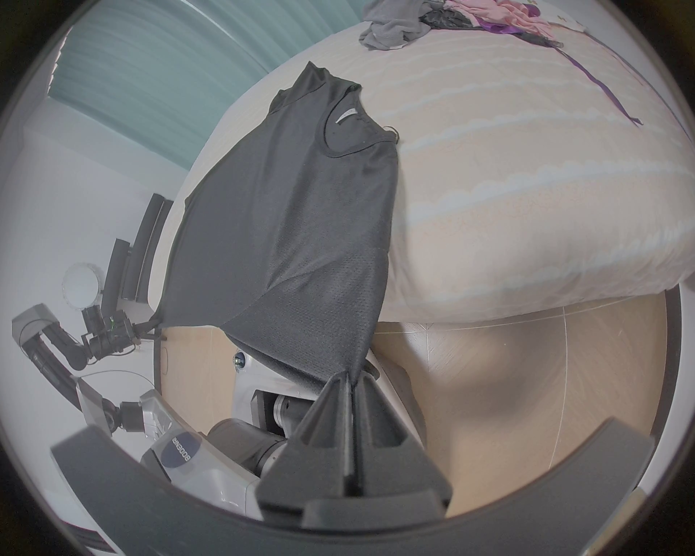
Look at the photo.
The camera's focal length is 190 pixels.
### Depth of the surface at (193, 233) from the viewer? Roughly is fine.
Roughly 36 cm from the viewpoint.

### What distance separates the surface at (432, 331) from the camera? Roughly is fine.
The surface at (432, 331) sits about 47 cm away.

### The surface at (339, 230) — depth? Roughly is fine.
That's 16 cm.

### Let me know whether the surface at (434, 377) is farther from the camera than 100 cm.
Nope

